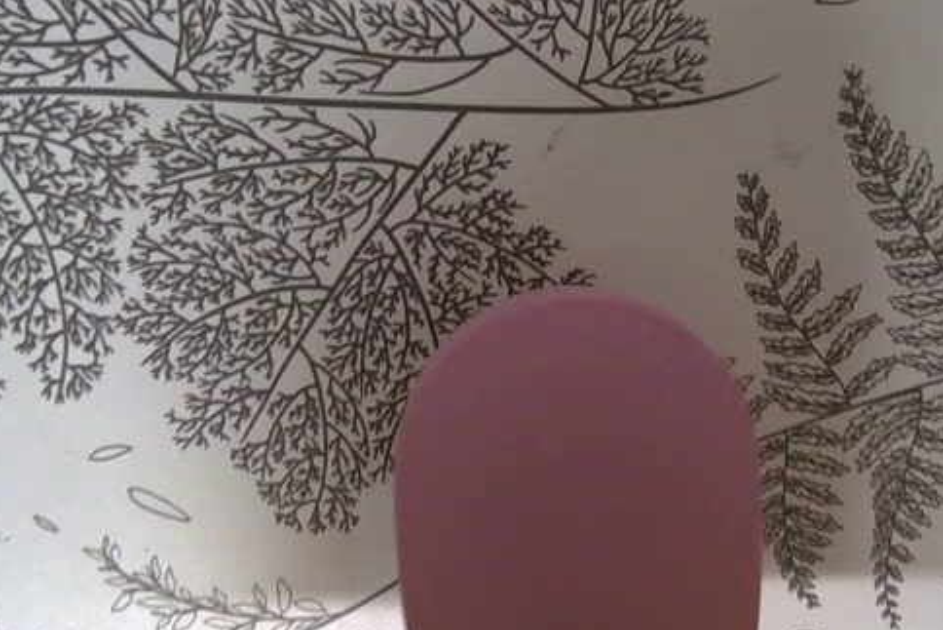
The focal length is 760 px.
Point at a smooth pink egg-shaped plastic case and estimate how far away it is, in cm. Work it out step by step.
Location: (579, 511)
Opposite edges: (398, 542), (758, 542)
Apparent size = 758 - 398 = 360 px
Actual size ≈ 3.8 cm
Depth = focal length * actual size / apparent size = 760 * 3.8 / 360 = 8.0 cm
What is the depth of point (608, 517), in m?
0.08
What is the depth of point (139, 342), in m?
0.10
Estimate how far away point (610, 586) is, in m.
0.08
